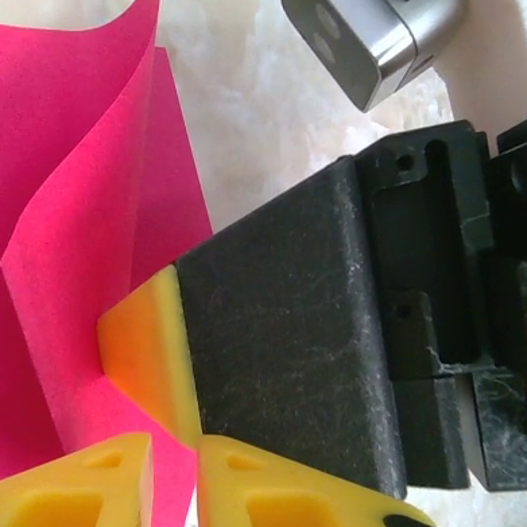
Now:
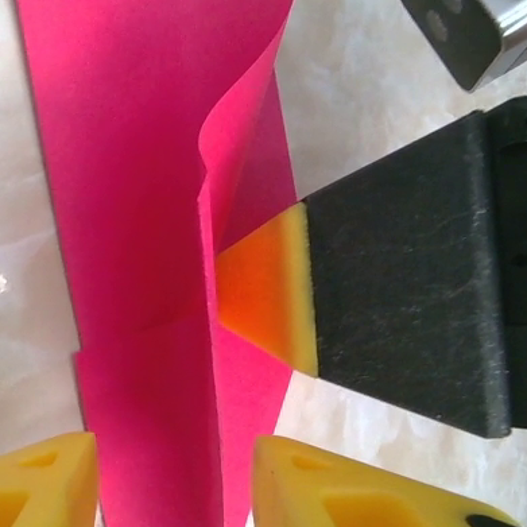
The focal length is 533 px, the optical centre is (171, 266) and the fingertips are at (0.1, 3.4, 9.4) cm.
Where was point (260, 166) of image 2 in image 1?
[159, 207]
